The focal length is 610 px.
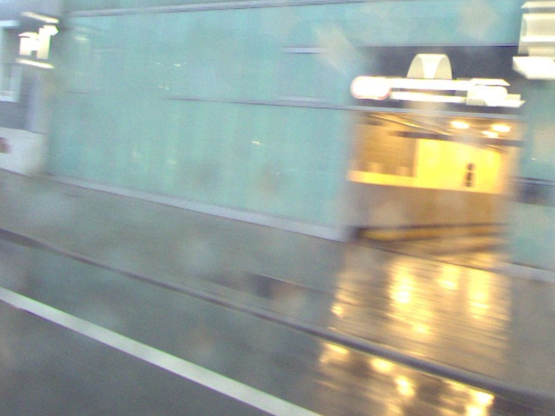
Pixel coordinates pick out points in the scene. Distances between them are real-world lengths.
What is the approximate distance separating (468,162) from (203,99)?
2941 cm

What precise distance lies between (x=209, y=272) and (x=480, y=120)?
5.39m

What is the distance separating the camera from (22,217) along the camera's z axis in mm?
11206

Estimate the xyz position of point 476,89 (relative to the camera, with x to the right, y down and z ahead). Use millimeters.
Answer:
(3405, -1950, 10056)

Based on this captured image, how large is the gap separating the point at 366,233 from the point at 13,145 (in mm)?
11727

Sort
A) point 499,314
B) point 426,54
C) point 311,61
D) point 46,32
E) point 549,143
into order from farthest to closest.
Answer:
point 46,32 > point 311,61 > point 426,54 > point 549,143 > point 499,314

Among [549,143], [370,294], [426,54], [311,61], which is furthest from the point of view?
[311,61]

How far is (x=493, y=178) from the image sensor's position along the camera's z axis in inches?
1727

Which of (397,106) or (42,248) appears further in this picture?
(397,106)

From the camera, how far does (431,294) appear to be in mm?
8024

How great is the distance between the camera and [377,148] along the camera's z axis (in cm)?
3110

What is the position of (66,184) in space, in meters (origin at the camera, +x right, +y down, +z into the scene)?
(-5.62, -0.62, 17.70)

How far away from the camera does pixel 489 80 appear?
9.90 metres

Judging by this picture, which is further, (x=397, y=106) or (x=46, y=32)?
(x=46, y=32)

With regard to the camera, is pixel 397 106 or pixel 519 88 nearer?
pixel 519 88

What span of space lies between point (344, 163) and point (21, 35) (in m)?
10.1

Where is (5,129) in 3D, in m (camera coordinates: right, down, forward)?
(-7.93, -2.28, 19.47)

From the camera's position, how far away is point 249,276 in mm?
8411

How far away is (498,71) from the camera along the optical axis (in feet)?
32.1

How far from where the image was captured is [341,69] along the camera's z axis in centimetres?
1191

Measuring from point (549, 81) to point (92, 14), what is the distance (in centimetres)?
1262

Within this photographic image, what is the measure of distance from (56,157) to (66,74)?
2268 millimetres

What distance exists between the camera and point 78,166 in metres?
17.6
